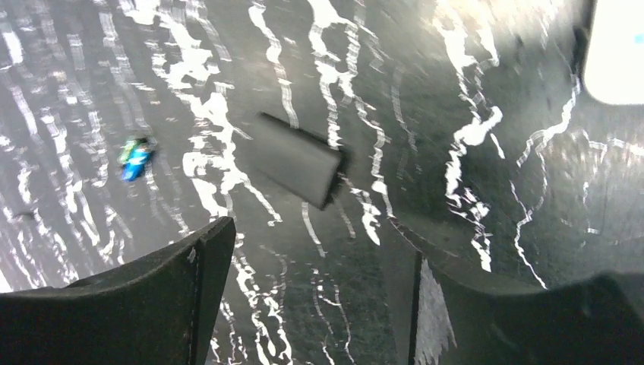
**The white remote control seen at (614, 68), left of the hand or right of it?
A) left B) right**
B

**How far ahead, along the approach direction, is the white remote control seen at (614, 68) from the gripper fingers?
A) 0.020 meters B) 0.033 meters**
A

